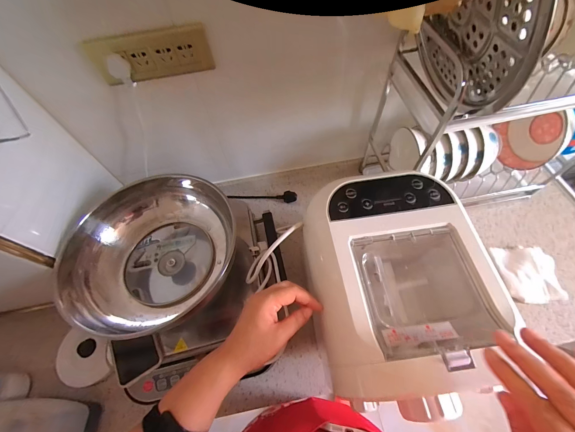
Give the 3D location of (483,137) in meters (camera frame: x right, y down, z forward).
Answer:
(0.410, -0.165, 0.531)

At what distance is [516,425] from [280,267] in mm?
359

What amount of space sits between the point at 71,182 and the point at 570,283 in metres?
1.094

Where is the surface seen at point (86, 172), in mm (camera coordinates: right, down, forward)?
(-431, -94, 546)

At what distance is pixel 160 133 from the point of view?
1.714ft

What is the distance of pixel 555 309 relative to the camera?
0.548 metres

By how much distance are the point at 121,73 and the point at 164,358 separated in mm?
481

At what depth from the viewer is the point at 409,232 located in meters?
0.360

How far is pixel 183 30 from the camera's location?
0.393m

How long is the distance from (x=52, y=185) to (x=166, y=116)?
24.5 cm

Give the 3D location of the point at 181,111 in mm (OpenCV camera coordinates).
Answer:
(-211, -206, 504)

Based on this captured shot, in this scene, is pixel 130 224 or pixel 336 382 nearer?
pixel 336 382

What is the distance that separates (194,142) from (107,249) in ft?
0.954

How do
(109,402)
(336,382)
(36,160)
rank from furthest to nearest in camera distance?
1. (109,402)
2. (36,160)
3. (336,382)

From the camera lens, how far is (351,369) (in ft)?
1.006

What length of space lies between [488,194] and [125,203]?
819 millimetres

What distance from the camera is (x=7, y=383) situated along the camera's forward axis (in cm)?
47.1

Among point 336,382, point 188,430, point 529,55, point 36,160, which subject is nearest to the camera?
point 529,55

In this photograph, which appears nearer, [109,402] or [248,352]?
[248,352]

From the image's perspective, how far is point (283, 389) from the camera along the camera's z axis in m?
0.518

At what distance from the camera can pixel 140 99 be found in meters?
0.458

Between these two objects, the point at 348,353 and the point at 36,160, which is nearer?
the point at 348,353

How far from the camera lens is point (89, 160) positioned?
1.804 feet
